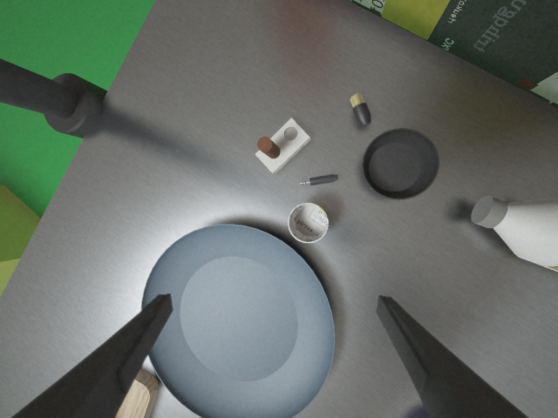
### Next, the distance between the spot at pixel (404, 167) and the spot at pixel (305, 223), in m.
around 0.13 m

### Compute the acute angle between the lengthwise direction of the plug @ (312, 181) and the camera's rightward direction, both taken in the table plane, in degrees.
around 8°

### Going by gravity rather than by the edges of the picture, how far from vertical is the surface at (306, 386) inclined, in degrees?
around 62°

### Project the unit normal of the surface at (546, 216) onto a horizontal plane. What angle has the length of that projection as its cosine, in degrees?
around 54°

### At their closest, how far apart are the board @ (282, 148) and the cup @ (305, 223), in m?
around 0.06 m

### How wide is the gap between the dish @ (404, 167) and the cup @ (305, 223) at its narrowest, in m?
around 0.06 m

